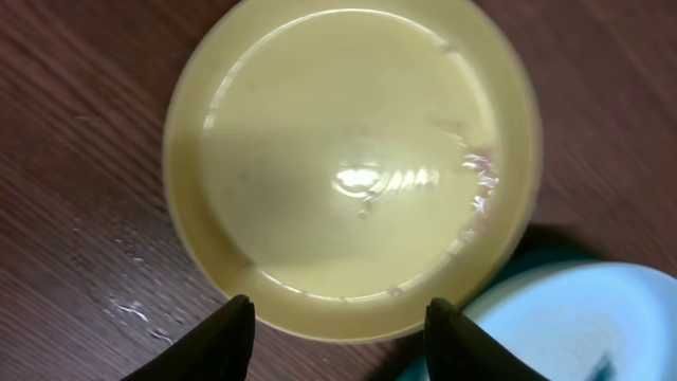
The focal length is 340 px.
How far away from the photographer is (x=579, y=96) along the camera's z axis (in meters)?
0.206

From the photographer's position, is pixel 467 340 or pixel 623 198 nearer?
pixel 467 340

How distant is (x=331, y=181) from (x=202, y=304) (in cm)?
9.8

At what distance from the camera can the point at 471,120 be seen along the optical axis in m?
0.194

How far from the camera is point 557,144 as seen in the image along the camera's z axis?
0.688 feet

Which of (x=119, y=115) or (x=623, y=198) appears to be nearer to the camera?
(x=119, y=115)

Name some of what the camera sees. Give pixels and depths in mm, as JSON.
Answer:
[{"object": "yellow-green plate", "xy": [349, 159], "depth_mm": 189}]

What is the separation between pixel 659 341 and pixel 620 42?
0.602 ft

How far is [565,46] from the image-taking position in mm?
199

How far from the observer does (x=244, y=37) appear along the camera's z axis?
16.4 centimetres

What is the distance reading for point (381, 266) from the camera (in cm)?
20.0

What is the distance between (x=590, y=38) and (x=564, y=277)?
141 mm

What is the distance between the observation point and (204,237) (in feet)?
0.572

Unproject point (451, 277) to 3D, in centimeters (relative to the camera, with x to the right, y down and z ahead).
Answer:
(6.4, 5.0, 19.9)

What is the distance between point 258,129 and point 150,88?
5.4 cm

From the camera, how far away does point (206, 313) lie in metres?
0.190

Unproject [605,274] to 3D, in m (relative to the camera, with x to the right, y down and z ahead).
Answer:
(0.142, 0.045, 0.183)

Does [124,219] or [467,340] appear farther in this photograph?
[124,219]
